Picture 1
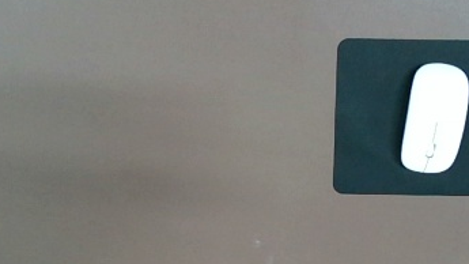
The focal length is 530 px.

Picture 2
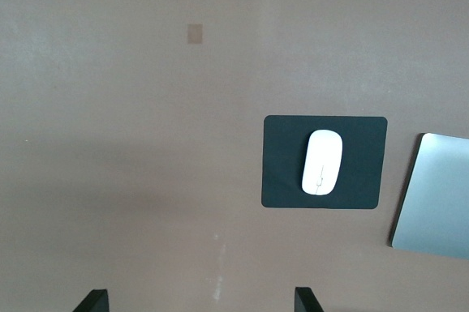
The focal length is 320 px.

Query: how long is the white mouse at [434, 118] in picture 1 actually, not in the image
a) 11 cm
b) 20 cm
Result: a) 11 cm
